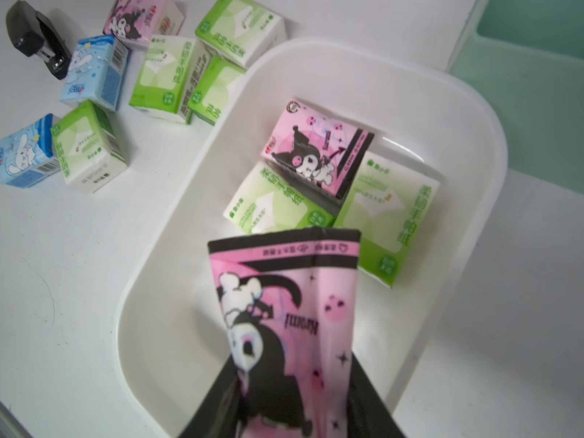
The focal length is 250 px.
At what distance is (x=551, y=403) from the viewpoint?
0.517 feet

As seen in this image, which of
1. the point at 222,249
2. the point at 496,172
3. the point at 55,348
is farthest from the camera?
the point at 55,348

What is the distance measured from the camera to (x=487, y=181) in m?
0.130

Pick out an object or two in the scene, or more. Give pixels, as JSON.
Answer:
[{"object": "shallow white plastic storage box", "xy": [169, 322]}]

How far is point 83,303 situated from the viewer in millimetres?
236

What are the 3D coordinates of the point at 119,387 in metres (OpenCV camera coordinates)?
(-0.154, 0.139, 0.214)

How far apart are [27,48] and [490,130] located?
0.445 m

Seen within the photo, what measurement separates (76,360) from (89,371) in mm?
19

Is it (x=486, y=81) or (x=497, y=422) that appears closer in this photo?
(x=486, y=81)

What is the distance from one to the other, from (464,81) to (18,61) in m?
0.522

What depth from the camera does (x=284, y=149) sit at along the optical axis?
18.8cm

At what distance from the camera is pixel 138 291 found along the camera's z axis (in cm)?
15.9

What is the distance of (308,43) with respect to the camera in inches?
6.55

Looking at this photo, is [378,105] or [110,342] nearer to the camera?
[378,105]

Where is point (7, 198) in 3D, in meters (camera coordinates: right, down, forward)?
(-0.340, -0.023, 0.283)

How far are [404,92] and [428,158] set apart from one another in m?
0.050

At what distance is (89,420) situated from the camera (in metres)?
0.214

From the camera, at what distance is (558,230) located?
173mm
